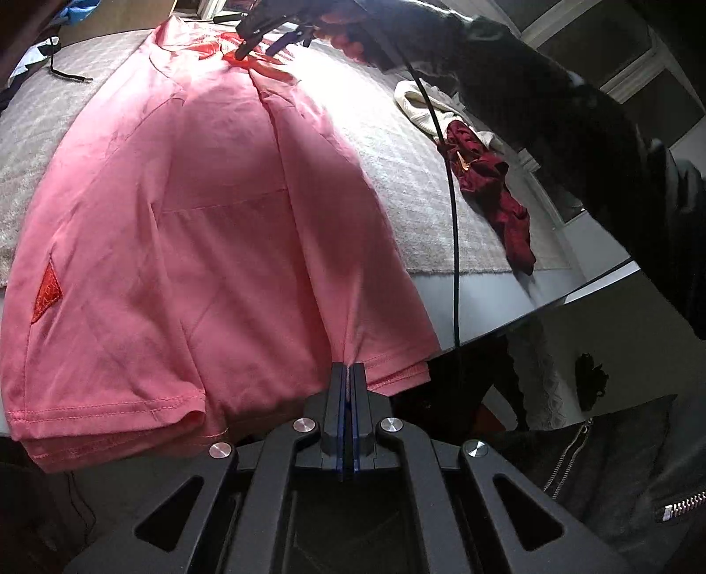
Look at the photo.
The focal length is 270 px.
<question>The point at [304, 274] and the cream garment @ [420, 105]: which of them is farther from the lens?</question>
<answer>Of the point at [304, 274] and the cream garment @ [420, 105], the one sitting further away is the cream garment @ [420, 105].</answer>
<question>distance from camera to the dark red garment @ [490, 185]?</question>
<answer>The dark red garment @ [490, 185] lies at roughly 13.6 inches from the camera.</answer>
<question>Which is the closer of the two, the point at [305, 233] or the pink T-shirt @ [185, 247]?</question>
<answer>Of the point at [305, 233] and the pink T-shirt @ [185, 247], nearest the camera position is the pink T-shirt @ [185, 247].</answer>
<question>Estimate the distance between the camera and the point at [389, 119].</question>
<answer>From the viewpoint of this photo, the point at [389, 119] is 13.8 inches away.</answer>
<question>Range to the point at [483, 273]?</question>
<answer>From the lens, the point at [483, 273] is about 11.5 inches away.</answer>
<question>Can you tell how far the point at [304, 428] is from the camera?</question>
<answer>In camera coordinates, the point at [304, 428] has a depth of 3.0 inches.</answer>
